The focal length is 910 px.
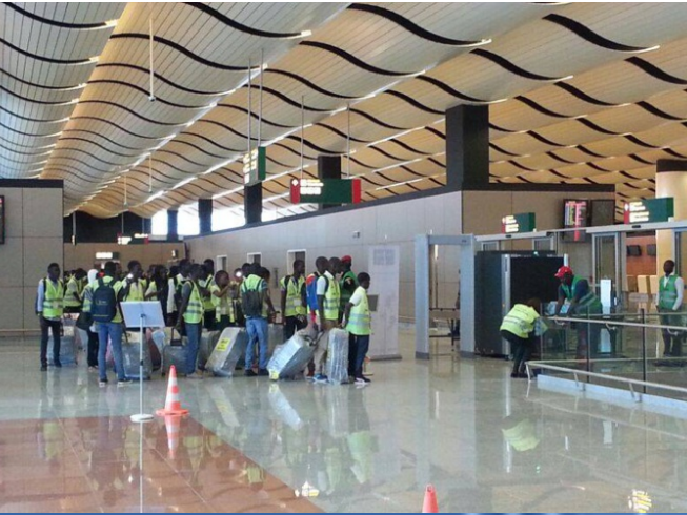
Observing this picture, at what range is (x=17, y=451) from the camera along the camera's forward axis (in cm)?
781

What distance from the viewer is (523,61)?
733 inches

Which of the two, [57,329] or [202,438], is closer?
[202,438]

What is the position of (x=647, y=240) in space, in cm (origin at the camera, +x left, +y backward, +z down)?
(-914, -2730, -52)

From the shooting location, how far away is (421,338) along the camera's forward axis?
16.9 metres

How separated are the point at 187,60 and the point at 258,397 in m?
9.38

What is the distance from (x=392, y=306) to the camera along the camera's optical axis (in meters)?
16.3

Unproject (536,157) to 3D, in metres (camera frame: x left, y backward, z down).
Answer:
(-7.40, -34.85, -3.86)

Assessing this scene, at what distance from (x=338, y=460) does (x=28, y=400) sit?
17.4ft

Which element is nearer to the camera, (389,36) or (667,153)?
(389,36)

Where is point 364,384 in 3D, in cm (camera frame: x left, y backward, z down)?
(-29, -1262, 177)

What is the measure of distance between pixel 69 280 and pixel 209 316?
396 centimetres

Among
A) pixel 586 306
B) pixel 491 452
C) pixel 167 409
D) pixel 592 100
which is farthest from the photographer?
pixel 592 100

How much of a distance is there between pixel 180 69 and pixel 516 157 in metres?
18.2

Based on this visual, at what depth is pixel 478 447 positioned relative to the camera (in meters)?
7.96

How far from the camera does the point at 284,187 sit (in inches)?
1858

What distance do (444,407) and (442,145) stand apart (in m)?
22.9

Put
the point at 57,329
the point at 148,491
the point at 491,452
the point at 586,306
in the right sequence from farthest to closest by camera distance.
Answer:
the point at 57,329, the point at 586,306, the point at 491,452, the point at 148,491

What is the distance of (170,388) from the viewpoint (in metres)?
9.97

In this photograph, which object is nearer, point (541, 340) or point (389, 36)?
point (541, 340)

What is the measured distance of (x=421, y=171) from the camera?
4005 centimetres

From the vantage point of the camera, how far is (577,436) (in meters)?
8.51

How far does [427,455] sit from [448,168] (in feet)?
48.9
